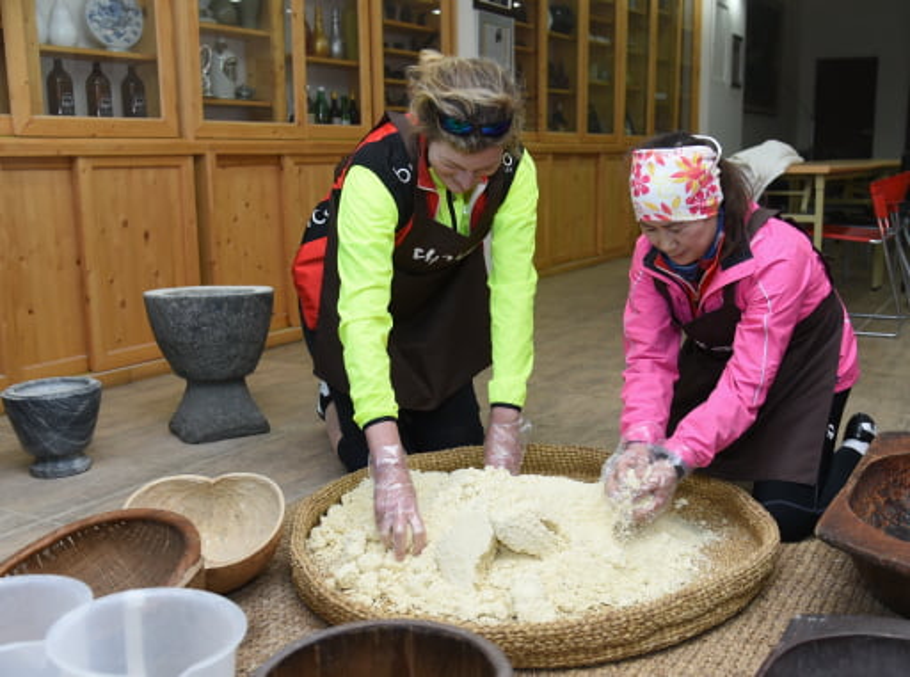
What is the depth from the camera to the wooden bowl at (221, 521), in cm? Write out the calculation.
Opposite edges: (122, 506), (286, 505)
Physical size parallel to the image plane ≈ 31.3 cm
Size in pixels = √((286 − 122)² + (506 − 505)²) = 164 px
Focal length ≈ 930 px
Distance = focal length × physical size ÷ size in pixels = 930 × 31.3 ÷ 164 = 177.5 cm
